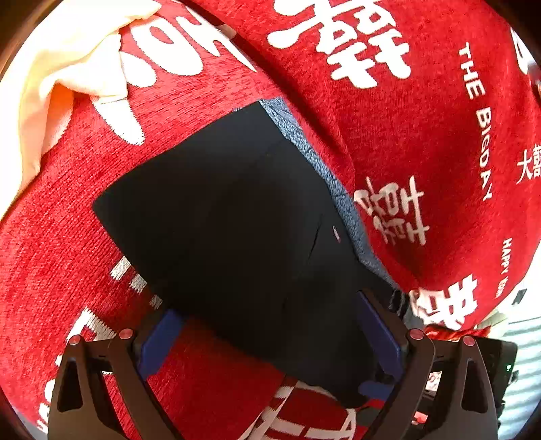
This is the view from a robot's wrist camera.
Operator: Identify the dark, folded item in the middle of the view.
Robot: a folded dark garment
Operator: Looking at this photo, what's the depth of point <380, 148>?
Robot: It's 263 mm away.
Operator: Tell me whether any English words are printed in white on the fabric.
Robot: yes, such as "HAPPY"
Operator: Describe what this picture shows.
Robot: A folded black garment with a grey-blue edge lies on a red blanket printed with white Chinese characters and English words, with dark gripper fingers at the bottom and a pale cream cloth at the upper left.
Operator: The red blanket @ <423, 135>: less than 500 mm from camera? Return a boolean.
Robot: True
